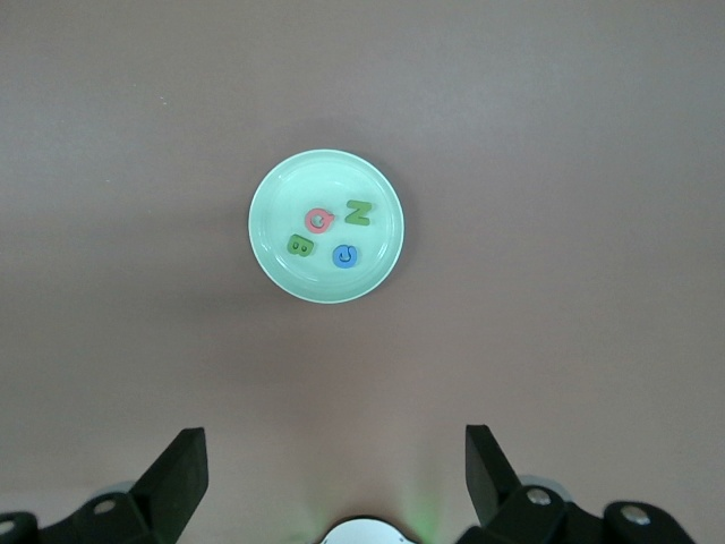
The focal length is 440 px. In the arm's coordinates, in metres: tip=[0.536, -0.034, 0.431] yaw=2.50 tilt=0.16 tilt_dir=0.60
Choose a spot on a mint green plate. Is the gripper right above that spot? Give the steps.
Mint green plate: at (325, 260)
Spot straight below the gripper: (370, 233)
Error right in the image ≈ -0.060 m
Error up in the image ≈ -0.036 m
Image right, in the arm's axes = (cos(yaw), sin(yaw)) = (cos(2.50), sin(2.50)) = (-0.801, 0.598)
Image up, in the arm's axes = (-sin(yaw), cos(yaw)) = (-0.598, -0.801)
Move = error right × image right + error up × image up = -0.060 × (-0.801, 0.598) + (-0.036) × (-0.598, -0.801) = (0.070, -0.007) m
Target = tip + move = (0.536, -0.034) + (0.070, -0.007) = (0.606, -0.041) m
Distance to move = √(0.070² + (-0.007)²) = 0.070 m
Lined up (within 0.02 m)? 0.070 ≥ 0.02, so no
